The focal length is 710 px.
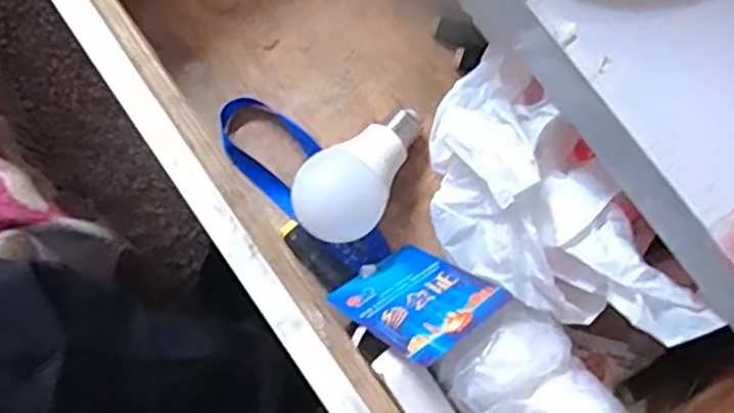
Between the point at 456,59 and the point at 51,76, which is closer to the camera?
the point at 456,59

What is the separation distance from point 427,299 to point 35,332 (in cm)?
20.8

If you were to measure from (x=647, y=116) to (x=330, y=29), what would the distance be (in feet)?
0.815

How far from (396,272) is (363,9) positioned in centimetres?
18.8

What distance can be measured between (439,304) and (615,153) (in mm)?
127

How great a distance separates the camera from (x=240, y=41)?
1.608ft

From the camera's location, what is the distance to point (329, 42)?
493 millimetres

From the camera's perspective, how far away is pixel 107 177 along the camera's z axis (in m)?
0.716

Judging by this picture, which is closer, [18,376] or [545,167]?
[18,376]

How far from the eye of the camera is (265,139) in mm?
480

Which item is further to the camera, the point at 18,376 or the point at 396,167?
the point at 396,167

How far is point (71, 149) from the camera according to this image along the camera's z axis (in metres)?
0.713

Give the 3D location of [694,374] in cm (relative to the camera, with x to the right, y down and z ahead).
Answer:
(20.0, 10.3, 43.4)

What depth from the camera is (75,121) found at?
0.729 meters

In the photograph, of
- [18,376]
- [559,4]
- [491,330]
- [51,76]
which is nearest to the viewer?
[18,376]

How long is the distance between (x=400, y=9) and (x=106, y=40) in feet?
0.656

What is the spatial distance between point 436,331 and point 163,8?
29.0 centimetres

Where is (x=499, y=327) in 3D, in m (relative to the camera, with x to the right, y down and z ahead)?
(0.072, 0.066, 0.389)

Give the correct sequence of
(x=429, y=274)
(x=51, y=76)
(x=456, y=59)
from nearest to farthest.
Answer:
(x=429, y=274) → (x=456, y=59) → (x=51, y=76)

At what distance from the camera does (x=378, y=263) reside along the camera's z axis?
1.481 feet

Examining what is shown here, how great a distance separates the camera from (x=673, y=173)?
30.7cm

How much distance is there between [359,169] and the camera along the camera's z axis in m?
0.434

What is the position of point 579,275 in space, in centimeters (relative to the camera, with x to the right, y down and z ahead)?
(11.3, 3.7, 38.0)
